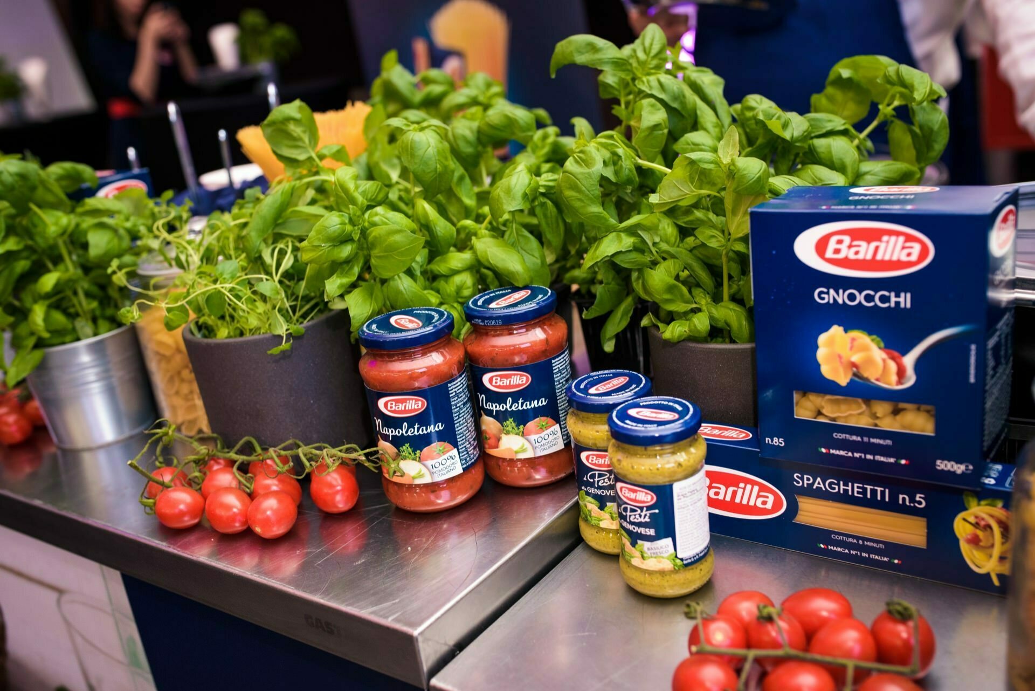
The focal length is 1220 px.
<question>Before I pick it up, is the tomato sauce jar seen at 421,407 wider than 2.6 cm? Return a boolean.</question>
<answer>True</answer>
<question>Seen from the camera, which is farther off, the pesto genovese jar seen at 661,495 or the bunch of cherry tomatoes seen at 247,495?</question>
<answer>The bunch of cherry tomatoes.</answer>
<question>I'm about to grab the dark ceramic pot seen at 284,384. How wide is it in cm?</question>
<answer>12.3 cm.</answer>
<question>Can I get the width of the pesto genovese jar seen at 661,495 in cm?</question>
<answer>5.2 cm.</answer>
<question>how long is the tomato sauce jar seen at 421,407 actually, not in the image
Use cm.</question>
<answer>13.3 cm.</answer>
<question>Identify the one closer to the camera: the yellow pasta in container seen at 170,364 or the tomato sauce jar seen at 421,407.</question>
<answer>The tomato sauce jar.</answer>
<question>Guess the length of the pesto genovese jar seen at 661,495. Use cm.</question>
<answer>11.8 cm.</answer>
